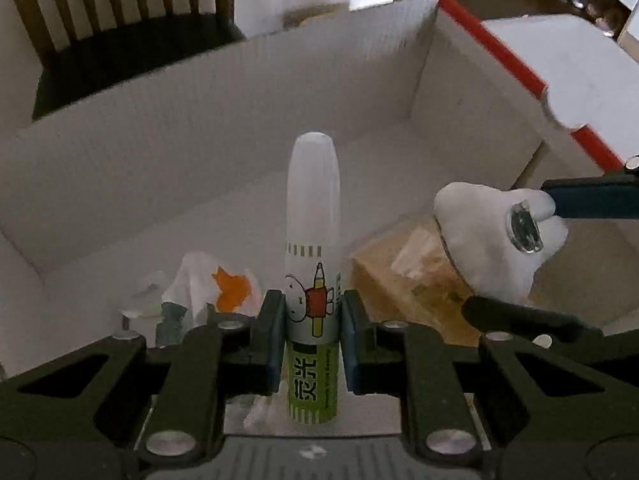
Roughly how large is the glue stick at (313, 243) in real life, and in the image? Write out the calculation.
Actual size ≈ 8.6 cm
Edges: (313, 132), (313, 424)
Apparent size = 424 − 132 = 292 px
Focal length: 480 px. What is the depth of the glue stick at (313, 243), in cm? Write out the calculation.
Depth = focal length × actual size ÷ apparent size = 480 × 8.6 ÷ 292 = 14.1 cm
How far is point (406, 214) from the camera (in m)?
0.29
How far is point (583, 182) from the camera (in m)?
0.17
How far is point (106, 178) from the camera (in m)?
0.22
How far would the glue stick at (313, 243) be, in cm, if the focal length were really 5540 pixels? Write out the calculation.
Depth = focal length × actual size ÷ apparent size = 5540 × 8.6 ÷ 292 = 163.2 cm
